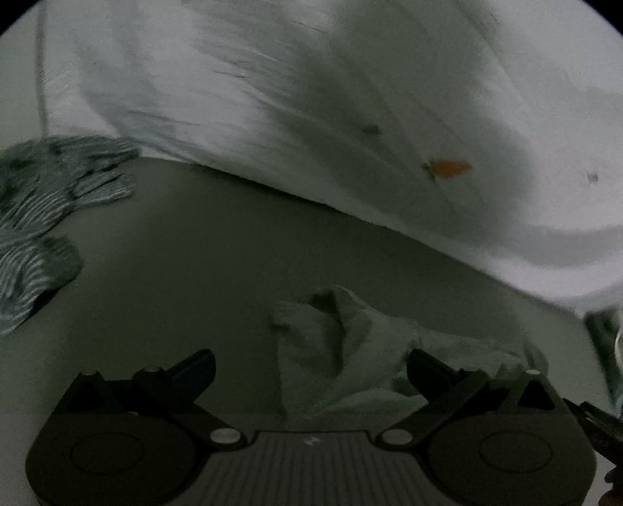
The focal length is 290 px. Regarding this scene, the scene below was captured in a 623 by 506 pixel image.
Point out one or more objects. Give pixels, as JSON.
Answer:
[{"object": "crumpled pale green cloth", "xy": [351, 350]}, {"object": "striped garment", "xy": [35, 218]}]

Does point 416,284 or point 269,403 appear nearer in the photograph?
point 269,403

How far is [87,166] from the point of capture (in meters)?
0.303

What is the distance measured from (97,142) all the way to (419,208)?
0.509 m

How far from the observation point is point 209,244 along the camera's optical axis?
11.79 inches

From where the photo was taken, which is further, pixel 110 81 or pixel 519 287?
pixel 519 287

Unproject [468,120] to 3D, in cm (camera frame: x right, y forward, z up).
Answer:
(20.2, 28.9, 20.4)

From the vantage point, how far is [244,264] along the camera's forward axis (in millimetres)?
293

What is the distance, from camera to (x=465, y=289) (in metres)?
0.367

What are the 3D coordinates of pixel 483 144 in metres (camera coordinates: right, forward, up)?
(0.228, 0.302, 0.178)

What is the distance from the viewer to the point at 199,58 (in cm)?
30.2

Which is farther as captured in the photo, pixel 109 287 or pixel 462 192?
pixel 462 192

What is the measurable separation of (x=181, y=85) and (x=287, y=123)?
17.8cm

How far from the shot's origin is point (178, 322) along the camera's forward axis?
223 millimetres

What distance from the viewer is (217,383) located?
0.649ft

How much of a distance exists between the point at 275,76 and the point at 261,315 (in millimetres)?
308

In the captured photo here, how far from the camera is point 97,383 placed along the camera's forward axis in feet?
0.241

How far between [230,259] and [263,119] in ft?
0.702
